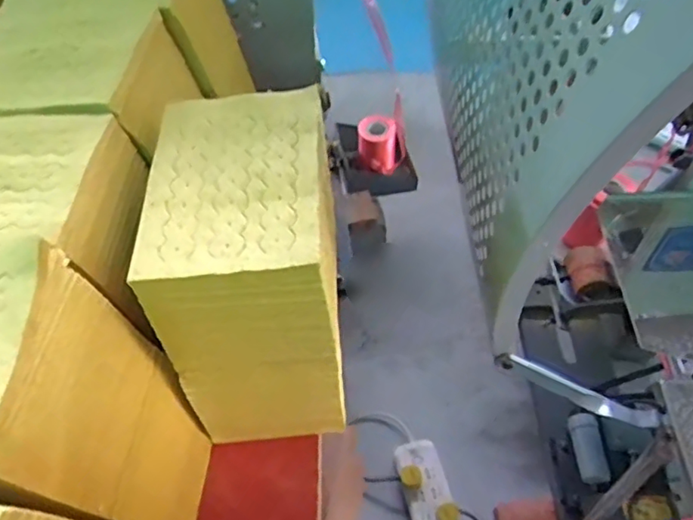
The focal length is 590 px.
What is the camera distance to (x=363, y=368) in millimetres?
1448

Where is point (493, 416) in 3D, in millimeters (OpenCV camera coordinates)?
(347, 367, 1389)

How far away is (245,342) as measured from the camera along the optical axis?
407 mm

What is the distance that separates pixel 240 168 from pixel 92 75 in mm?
142

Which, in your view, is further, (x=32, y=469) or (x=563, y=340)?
(x=563, y=340)

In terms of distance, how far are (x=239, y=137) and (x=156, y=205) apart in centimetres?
7.6

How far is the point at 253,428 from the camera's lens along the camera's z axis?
494 mm

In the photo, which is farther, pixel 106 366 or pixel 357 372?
pixel 357 372

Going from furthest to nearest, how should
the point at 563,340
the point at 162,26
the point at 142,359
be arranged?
the point at 563,340
the point at 162,26
the point at 142,359

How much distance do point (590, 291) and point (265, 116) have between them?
75.0cm

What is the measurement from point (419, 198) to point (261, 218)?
130.5cm

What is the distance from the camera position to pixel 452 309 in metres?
1.592

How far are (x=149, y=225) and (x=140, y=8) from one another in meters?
0.197

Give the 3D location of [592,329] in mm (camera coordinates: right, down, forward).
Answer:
(590, 166, 1413)

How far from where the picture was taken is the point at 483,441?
137.3 centimetres

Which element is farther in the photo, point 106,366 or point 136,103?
point 136,103

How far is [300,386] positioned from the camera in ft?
1.489

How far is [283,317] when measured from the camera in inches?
15.27

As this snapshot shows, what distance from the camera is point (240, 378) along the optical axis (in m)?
0.441

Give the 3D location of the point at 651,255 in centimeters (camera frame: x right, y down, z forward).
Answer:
(50.3, -0.7, 97.5)

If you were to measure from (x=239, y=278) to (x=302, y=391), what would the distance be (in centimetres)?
14.3

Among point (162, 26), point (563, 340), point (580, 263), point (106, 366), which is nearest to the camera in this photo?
point (106, 366)

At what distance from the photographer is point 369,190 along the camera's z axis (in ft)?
5.301
